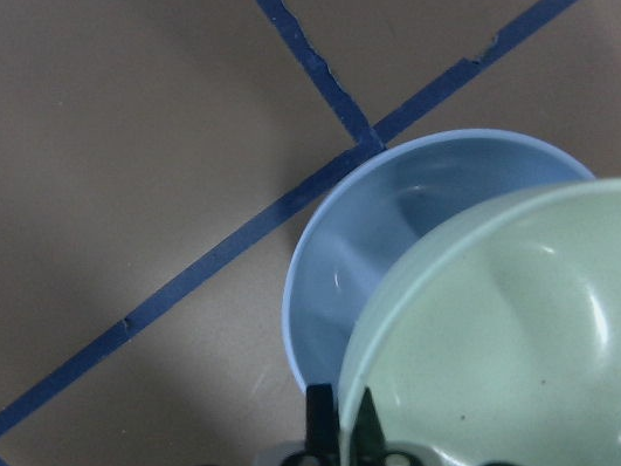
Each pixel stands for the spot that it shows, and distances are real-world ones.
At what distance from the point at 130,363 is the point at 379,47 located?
0.18 m

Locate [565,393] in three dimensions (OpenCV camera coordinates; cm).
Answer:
(8.7, 5.5, 18.9)

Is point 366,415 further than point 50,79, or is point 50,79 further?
point 50,79

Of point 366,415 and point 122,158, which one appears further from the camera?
point 122,158

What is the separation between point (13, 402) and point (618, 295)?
0.26 metres

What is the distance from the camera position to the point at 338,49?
0.743ft

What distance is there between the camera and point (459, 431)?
19.0cm

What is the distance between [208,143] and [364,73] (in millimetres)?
73

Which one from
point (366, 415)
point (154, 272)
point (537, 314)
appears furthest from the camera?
point (154, 272)

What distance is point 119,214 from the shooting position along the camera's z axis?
9.30 inches

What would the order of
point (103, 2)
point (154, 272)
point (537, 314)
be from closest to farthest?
1. point (537, 314)
2. point (103, 2)
3. point (154, 272)

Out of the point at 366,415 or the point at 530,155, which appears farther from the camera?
the point at 530,155

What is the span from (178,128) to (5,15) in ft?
0.26

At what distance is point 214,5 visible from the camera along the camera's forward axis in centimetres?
21.7

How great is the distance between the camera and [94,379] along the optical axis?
256 millimetres

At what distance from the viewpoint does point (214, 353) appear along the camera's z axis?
0.849 feet

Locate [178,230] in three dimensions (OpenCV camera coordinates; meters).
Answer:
(-0.059, -0.001, 0.241)

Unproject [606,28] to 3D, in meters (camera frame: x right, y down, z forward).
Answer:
(0.127, -0.088, 0.235)

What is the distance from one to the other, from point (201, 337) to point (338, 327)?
0.07 metres

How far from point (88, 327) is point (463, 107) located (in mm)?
196

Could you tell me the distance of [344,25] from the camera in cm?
22.4

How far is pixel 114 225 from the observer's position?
0.24m

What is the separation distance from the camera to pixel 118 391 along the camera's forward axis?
0.26 metres
